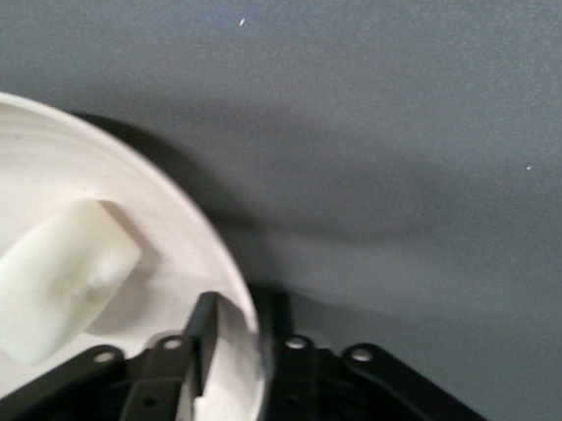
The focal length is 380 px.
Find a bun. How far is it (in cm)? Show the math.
Position in the image: (48, 279)
Opposite edges: (16, 242), (94, 320)
Apparent span = √((94 - 16)² + (320 - 242)²) = 110 px
True span ≈ 4.0 cm
Depth = focal length · true span / apparent span = 380 · 4.0 / 110 = 13.8 cm
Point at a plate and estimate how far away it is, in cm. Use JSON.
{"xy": [63, 166], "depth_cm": 14.4}
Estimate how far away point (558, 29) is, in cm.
11.8
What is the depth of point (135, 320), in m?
0.172
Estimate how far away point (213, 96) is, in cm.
14.0
